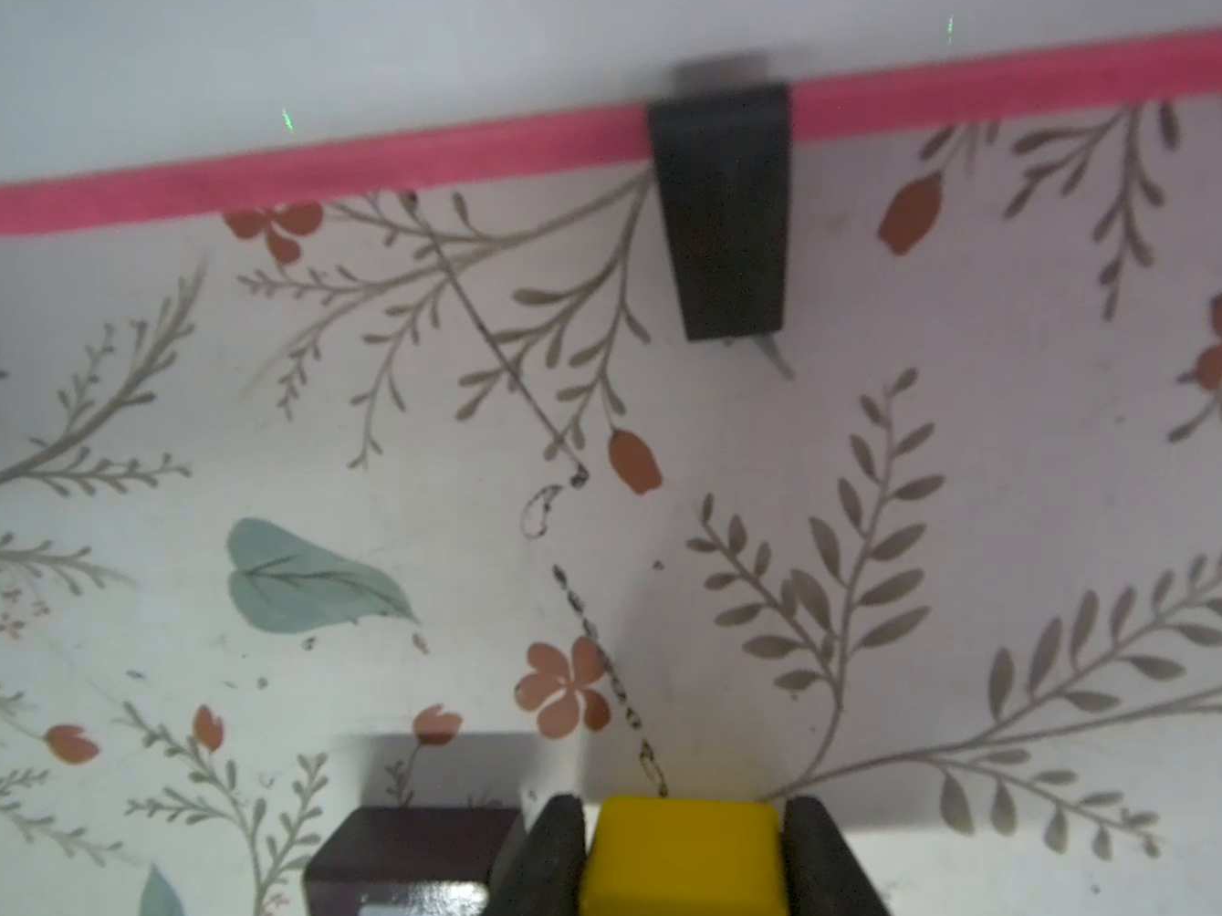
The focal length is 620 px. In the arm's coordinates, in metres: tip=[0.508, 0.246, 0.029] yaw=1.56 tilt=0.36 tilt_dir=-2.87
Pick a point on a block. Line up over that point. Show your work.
Block: pixel (682, 879)
Going straight down, the gripper lands at: (686, 840)
Offset right in the image ≈ 0.000 m
Offset up in the image ≈ 0.002 m
Image right, in the arm's axes = (cos(yaw), sin(yaw)) = (cos(1.56), sin(1.56)) = (0.011, 1.000)
Image up, in the arm's axes = (-sin(yaw), cos(yaw)) = (-1.000, 0.011)
Move = offset right · image right + offset up · image up = 0.000 · (0.011, 1.000) + 0.002 · (-1.000, 0.011) = (-0.002, 0.000) m
New position = tip + move = (0.508, 0.246) + (-0.002, 0.000) = (0.506, 0.246) m
Length of the move = √((-0.002)² + 0.000²) = 0.002 m
Lined up before the move (within 0.02 m)? 0.002 < 0.02, so yes
